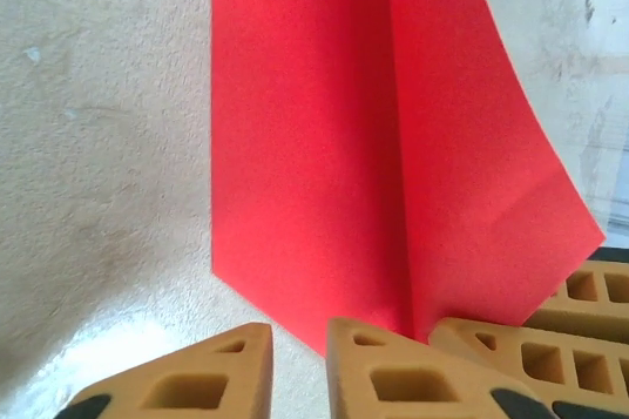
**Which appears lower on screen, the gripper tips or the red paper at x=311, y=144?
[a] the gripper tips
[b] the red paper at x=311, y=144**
[a]

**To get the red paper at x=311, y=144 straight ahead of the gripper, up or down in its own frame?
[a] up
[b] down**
[a]

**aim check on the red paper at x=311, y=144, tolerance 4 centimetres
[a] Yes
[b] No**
[a]

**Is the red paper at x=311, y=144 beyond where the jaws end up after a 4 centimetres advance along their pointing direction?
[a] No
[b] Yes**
[b]

